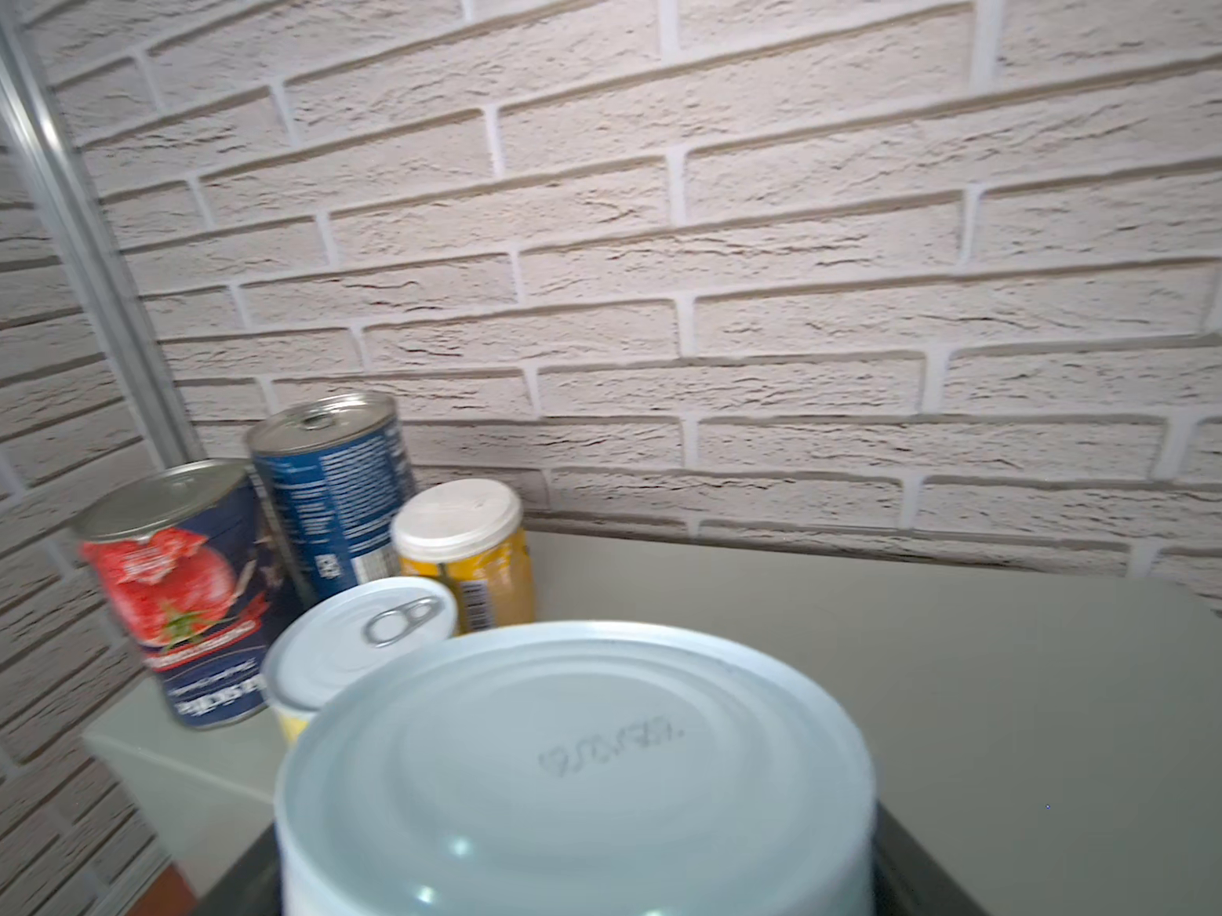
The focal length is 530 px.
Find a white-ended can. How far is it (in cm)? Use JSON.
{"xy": [566, 779], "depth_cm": 7.4}
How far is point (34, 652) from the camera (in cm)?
53.4
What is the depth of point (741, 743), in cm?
7.7
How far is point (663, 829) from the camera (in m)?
0.065
